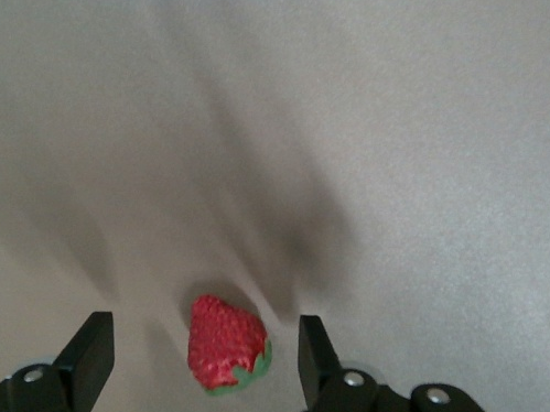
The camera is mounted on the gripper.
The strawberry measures 0.031 m across.
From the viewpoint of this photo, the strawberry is 0.154 m away.
